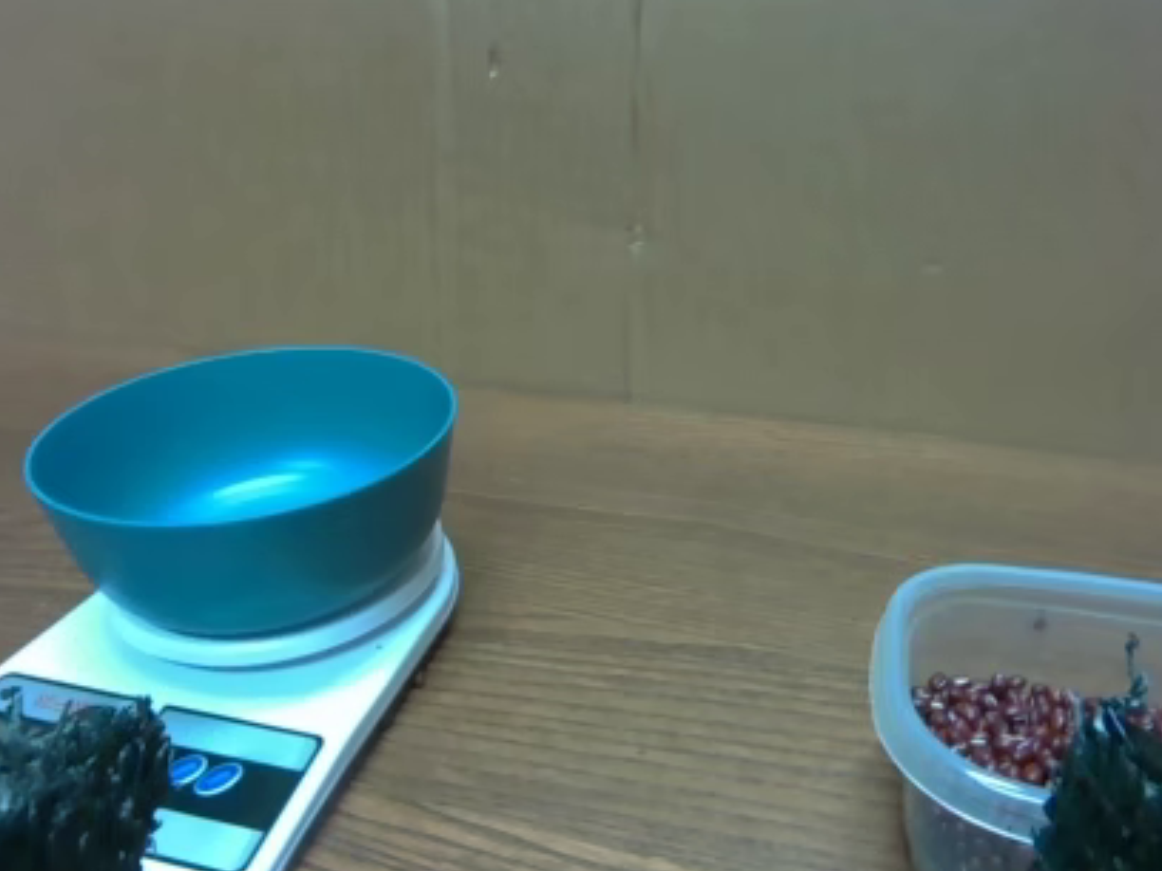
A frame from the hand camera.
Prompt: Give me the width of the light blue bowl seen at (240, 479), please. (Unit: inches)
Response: The light blue bowl seen at (240, 479) has a width of 5.5 inches.

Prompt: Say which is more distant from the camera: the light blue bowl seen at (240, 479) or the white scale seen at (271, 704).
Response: Ranking the light blue bowl seen at (240, 479) and the white scale seen at (271, 704) by depth, the farther comes out as the light blue bowl.

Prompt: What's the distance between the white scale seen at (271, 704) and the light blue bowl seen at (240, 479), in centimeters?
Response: The direct distance between the white scale seen at (271, 704) and the light blue bowl seen at (240, 479) works out to 14.1 centimeters.

